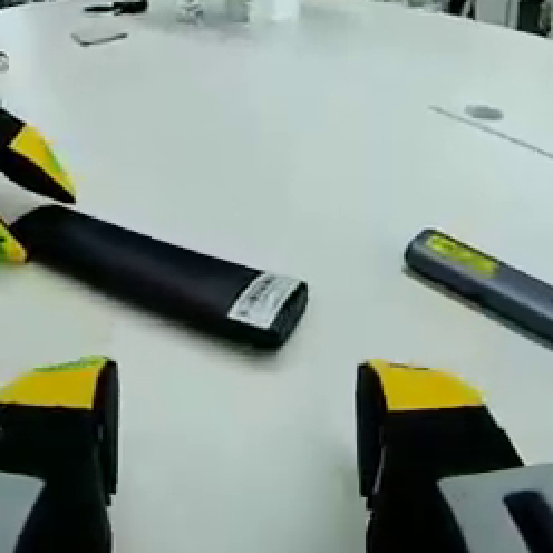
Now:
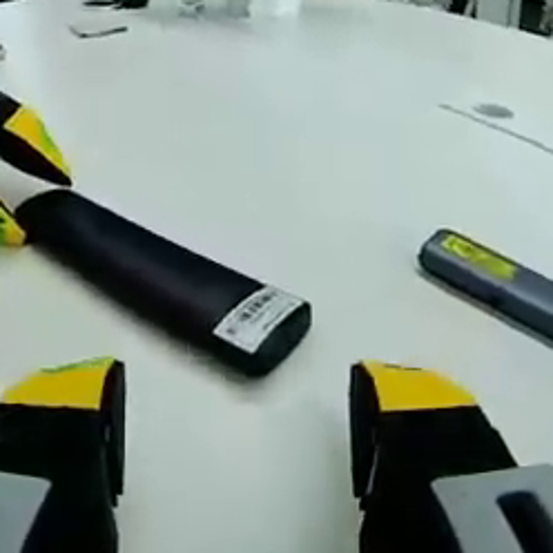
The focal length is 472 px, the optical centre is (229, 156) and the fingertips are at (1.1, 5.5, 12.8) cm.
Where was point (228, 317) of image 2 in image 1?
[238, 302]
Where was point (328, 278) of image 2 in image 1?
[319, 275]
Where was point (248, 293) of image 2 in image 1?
[249, 280]
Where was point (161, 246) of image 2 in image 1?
[162, 249]
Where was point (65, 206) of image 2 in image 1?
[65, 221]
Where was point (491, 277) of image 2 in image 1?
[473, 274]
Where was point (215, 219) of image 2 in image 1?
[211, 222]
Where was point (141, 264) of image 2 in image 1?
[143, 266]
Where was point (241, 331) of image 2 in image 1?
[254, 311]
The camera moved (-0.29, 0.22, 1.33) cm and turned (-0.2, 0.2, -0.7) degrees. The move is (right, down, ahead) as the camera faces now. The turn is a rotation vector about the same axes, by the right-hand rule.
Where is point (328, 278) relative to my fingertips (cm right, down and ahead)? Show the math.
Match in image 1: (319, 275)
Lens distortion: too large to triangulate
Estimated depth: about 18.8 cm
Right of the camera: about 4.1 cm
Down from the camera: about 5.1 cm
Offset = (right, down, depth) - fingertips = (4.1, 5.1, 18.8) - (1.1, 5.5, 12.8) = (3.0, -0.4, 6.0) cm
If I closed now, would that point be between the fingertips? no
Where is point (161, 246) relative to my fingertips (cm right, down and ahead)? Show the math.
Match in image 1: (162, 249)
Lens distortion: small
With the camera's turn undone = (162, 249) rotated by (0.2, -0.2, 0.7) degrees = (159, 247)
Parallax in x = 159 - 161 = -2 px, too small to triangulate
Estimated depth: about 18.5 cm
Right of the camera = (x - centre x) * depth / focal length = (161 - 229) * 18.5 / 472 = -2.7 cm
Down from the camera = (y - centre y) * depth / focal length = (246 - 156) * 18.5 / 472 = 3.5 cm
Offset = (right, down, depth) - fingertips = (-2.7, 3.5, 18.5) - (1.1, 5.5, 12.8) = (-3.8, -2.0, 5.7) cm
If I closed now, would that point be between the fingertips? no
